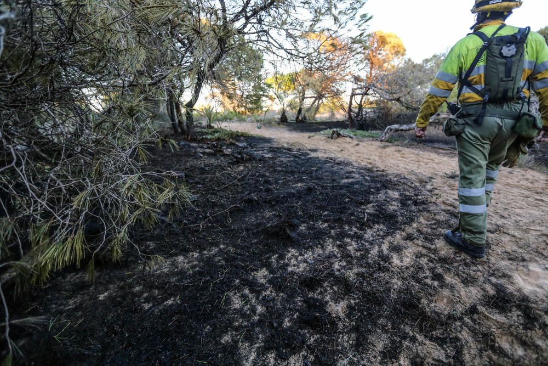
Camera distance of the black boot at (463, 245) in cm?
~192 cm

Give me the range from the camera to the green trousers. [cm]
~182 cm

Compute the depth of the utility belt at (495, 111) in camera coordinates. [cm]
~180 cm

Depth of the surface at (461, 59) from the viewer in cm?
~183 cm

